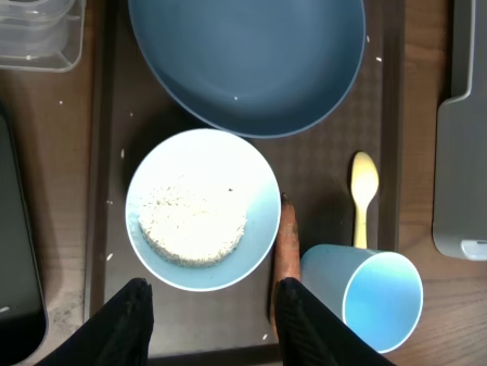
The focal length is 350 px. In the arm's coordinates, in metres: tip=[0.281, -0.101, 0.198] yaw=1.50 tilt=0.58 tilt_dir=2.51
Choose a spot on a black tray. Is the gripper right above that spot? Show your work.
Black tray: pixel (212, 331)
Going straight down, the gripper lands at: (133, 224)
Gap right in the picture ≈ 0.073 m
Gap up in the picture ≈ -0.102 m
Picture right, in the arm's axes = (cos(yaw), sin(yaw)) = (cos(1.50), sin(1.50)) = (0.071, 0.997)
Picture up, in the arm's axes = (-sin(yaw), cos(yaw)) = (-0.997, 0.071)
Move = gap right × picture right + gap up × picture up = 0.073 × (0.071, 0.997) + (-0.102) × (-0.997, 0.071) = (0.107, 0.066) m
Goal = tip + move = (0.281, -0.101) + (0.107, 0.066) = (0.388, -0.035) m
Length of the move = √(0.107² + 0.066²) = 0.126 m
Lined up (within 0.02 m)? 0.126 ≥ 0.02, so no
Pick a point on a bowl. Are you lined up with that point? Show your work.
Bowl: pixel (204, 155)
Going straight down, the gripper lands at: (133, 224)
Gap right in the picture ≈ 0.059 m
Gap up in the picture ≈ 0.051 m
Picture right, in the arm's axes = (cos(yaw), sin(yaw)) = (cos(1.50), sin(1.50)) = (0.071, 0.997)
Picture up, in the arm's axes = (-sin(yaw), cos(yaw)) = (-0.997, 0.071)
Move = gap right × picture right + gap up × picture up = 0.059 × (0.071, 0.997) + 0.051 × (-0.997, 0.071) = (-0.047, 0.062) m
Goal = tip + move = (0.281, -0.101) + (-0.047, 0.062) = (0.234, -0.039) m
Length of the move = √((-0.047)² + 0.062²) = 0.078 m
Lined up (within 0.02 m)? 0.078 ≥ 0.02, so no
